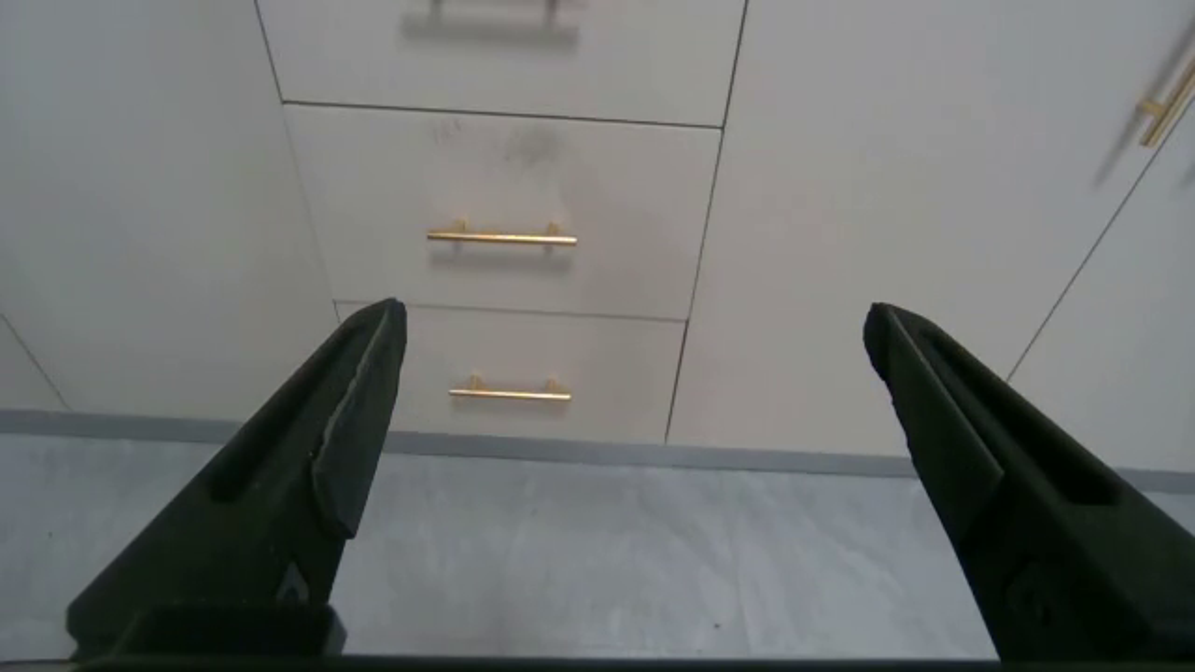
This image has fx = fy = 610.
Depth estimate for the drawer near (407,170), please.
60.6 cm
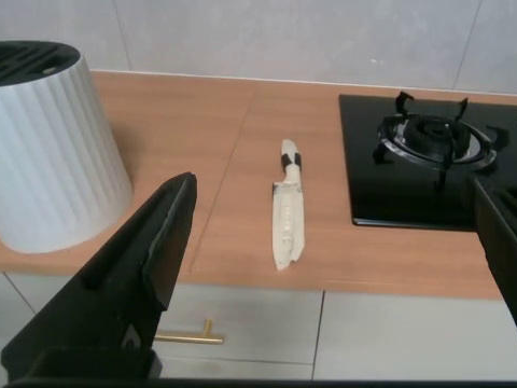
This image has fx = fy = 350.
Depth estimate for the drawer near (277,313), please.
49.5 cm
